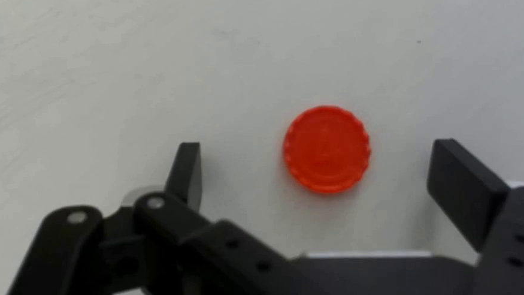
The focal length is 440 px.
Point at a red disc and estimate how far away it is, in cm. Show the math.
Location: (326, 149)
Endpoints: (287, 127), (365, 171)
Span in pixels = √((365 − 287)² + (171 − 127)²) = 90 px
Actual span ≈ 3.3 cm
Depth = focal length × actual span / span in pixels = 440 × 3.3 / 90 = 16.1 cm
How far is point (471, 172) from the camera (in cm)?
13.4
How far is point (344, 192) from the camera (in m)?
0.163
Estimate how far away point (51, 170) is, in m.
0.157
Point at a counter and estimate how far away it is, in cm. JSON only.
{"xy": [120, 33], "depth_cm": 16.3}
